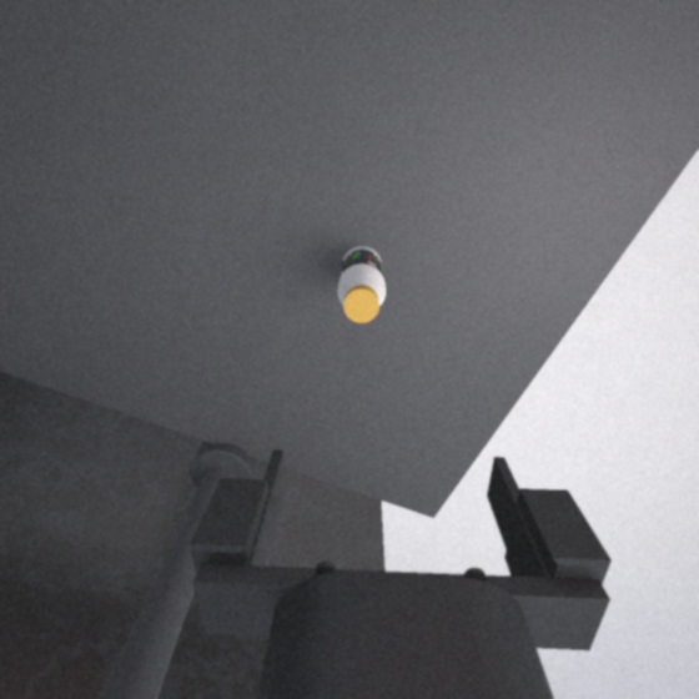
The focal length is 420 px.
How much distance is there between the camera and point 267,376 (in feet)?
1.761

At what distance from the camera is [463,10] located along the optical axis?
14.52 inches

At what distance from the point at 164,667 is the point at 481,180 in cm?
53.5

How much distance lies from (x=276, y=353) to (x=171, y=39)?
0.331 meters

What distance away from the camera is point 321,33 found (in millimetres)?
379

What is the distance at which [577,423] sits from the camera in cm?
158.2

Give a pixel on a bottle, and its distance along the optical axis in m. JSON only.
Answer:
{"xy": [361, 283], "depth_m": 0.360}

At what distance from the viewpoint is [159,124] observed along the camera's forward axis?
415 mm

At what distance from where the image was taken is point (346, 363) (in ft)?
1.725

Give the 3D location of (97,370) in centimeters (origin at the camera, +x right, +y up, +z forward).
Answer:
(-32.7, -2.7, 54.0)

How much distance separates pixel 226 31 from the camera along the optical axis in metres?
0.380

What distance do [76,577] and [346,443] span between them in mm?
400

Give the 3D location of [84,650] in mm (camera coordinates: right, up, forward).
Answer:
(-315, -358, 493)

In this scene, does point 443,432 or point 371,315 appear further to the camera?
point 443,432

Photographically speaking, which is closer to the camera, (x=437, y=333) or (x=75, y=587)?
(x=437, y=333)

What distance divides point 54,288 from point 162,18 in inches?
12.37

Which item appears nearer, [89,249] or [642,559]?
[89,249]

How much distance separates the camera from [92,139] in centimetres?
42.2
